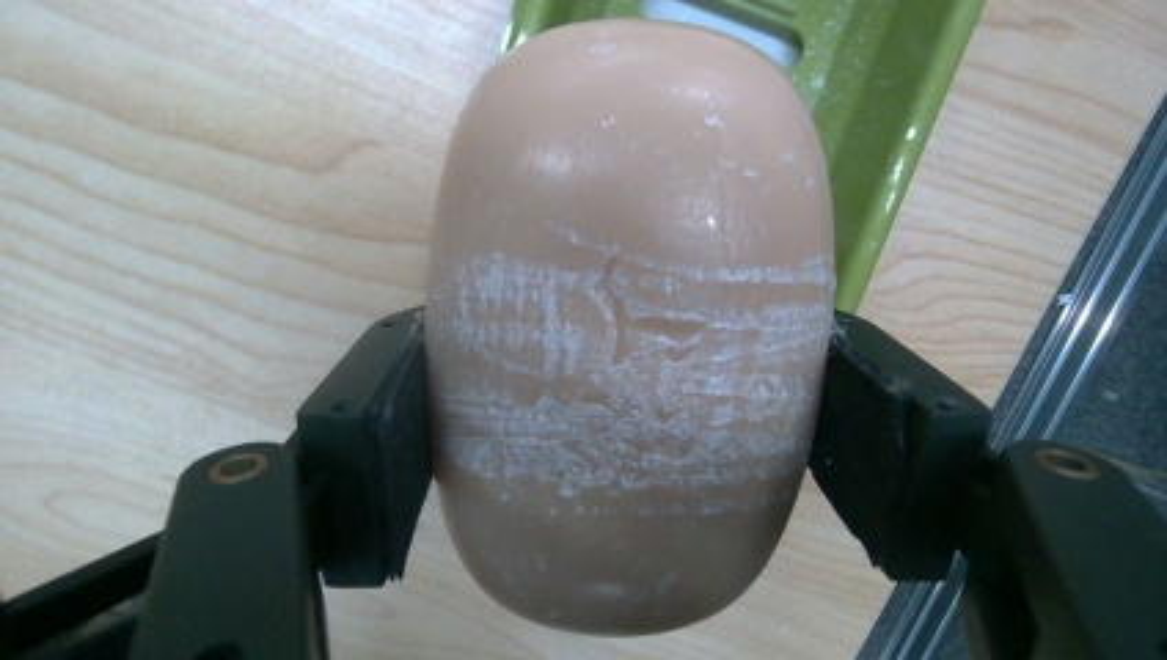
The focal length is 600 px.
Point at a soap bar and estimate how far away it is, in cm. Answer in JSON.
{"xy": [628, 287], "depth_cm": 6.1}
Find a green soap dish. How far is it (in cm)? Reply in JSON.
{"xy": [882, 48], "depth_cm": 14.0}
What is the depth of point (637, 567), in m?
0.070
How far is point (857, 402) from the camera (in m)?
0.075
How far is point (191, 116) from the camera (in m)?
0.150
